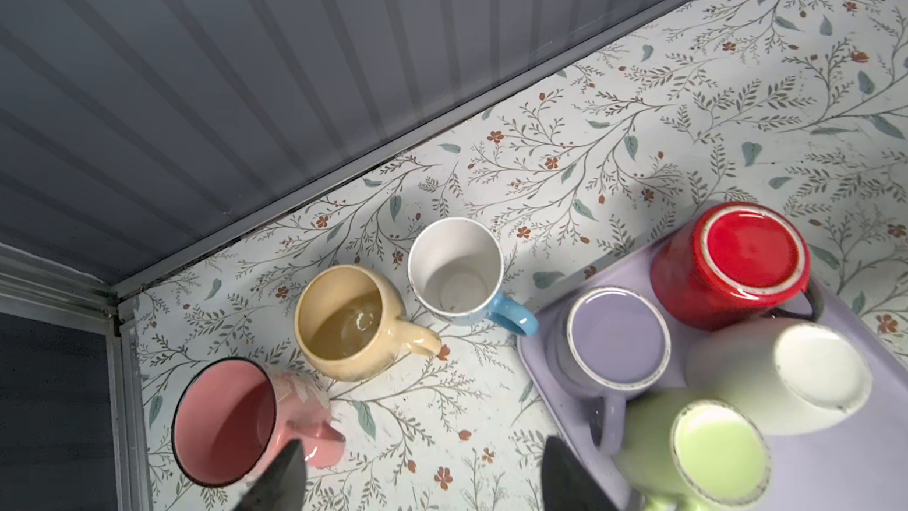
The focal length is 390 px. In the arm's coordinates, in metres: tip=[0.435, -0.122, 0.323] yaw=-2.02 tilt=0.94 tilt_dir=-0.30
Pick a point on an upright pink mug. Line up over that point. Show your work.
Upright pink mug: at (225, 423)
Where the gripper would land: (486, 448)
Error right in the picture ≈ -0.229 m
Error up in the picture ≈ 0.021 m
Picture right, in the arm's axes = (cos(yaw), sin(yaw)) = (cos(-2.02), sin(-2.02)) = (-0.434, -0.901)
Picture up, in the arm's axes = (-sin(yaw), cos(yaw)) = (0.901, -0.434)
Move = error right * picture right + error up * picture up = -0.229 * (-0.434, -0.901) + 0.021 * (0.901, -0.434) = (0.118, 0.197) m
Target = tip + move = (0.435, -0.122) + (0.118, 0.197) = (0.553, 0.075) m
Distance to move = sqrt(0.118^2 + 0.197^2) = 0.230 m
Lined up already (within 0.02 m)? 0.230 >= 0.02, so no
